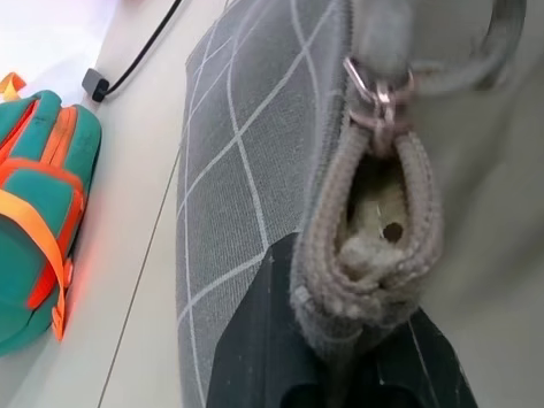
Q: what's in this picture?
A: a close-up of a grey fabric item with a metal clasp and a small opening, in front of a grey cloth with white lines and a teal and orange bag on a pale surface.
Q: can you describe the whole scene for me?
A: a grey fabric item with a metal clasp hangs close to the camera, with dark gripper parts below it. behind it there's a grey cloth with crossing white lines on a pale surface. a teal and orange bag sits at the left edge, near a black cable with a small dark end.
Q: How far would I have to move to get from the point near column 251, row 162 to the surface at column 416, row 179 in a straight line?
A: Somewhere around 3.0 inches.
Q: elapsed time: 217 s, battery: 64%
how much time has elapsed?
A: 217 s have elapsed.
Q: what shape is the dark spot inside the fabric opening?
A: small and roundish
